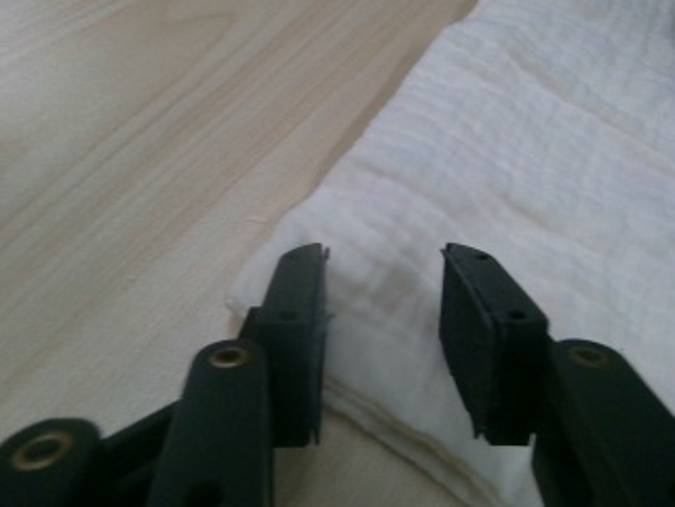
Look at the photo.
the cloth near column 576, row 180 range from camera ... 6 inches
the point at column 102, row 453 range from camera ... 2 inches
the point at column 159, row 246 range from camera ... 5 inches
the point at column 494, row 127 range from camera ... 6 inches
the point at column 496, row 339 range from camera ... 3 inches
